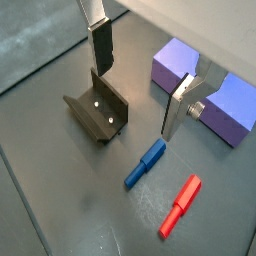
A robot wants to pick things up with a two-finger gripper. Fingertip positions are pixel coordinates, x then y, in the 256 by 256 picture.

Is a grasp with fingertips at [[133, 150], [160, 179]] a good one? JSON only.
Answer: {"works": true}

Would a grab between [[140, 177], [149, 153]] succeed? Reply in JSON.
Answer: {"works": false, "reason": "too_narrow"}

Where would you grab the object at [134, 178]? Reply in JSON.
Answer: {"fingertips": [[137, 155], [153, 175]]}

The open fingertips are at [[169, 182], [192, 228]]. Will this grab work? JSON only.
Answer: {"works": true}

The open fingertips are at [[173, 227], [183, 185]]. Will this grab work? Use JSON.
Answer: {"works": false, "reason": "too_narrow"}

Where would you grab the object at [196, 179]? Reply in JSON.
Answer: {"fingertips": [[169, 194], [189, 220]]}

